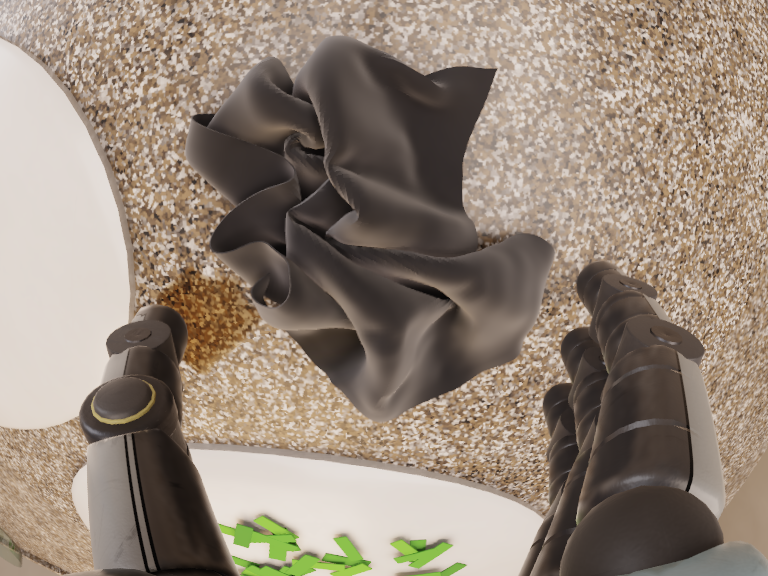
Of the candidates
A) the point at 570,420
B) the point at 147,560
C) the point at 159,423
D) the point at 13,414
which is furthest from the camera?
the point at 13,414

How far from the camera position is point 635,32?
0.276 metres

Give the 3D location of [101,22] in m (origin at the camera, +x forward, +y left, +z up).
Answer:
(0.261, 0.279, 0.262)

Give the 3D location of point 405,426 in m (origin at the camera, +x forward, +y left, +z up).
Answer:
(0.439, -0.025, -0.159)

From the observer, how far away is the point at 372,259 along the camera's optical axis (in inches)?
11.82

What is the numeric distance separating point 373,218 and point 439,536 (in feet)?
1.561

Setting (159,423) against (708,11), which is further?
(708,11)

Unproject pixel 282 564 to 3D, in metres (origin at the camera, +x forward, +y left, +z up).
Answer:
(0.532, 0.167, -0.455)

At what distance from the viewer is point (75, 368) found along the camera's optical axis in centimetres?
38.5

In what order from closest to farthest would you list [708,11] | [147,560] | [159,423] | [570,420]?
[147,560] → [159,423] → [570,420] → [708,11]

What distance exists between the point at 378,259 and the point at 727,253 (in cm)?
43.5

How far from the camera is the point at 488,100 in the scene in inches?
12.16

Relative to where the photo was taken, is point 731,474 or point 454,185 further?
point 731,474

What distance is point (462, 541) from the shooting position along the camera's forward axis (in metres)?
0.506

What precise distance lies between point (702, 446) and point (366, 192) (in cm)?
24.5

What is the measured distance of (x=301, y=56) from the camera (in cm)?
29.2

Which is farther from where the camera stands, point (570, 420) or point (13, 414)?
point (13, 414)

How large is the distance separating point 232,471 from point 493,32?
21.95 inches

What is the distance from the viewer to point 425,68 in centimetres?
29.8

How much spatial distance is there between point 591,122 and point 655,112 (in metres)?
0.081

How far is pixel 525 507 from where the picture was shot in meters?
0.495

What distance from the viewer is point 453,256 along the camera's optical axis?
1.068ft

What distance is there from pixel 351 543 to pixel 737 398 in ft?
2.163
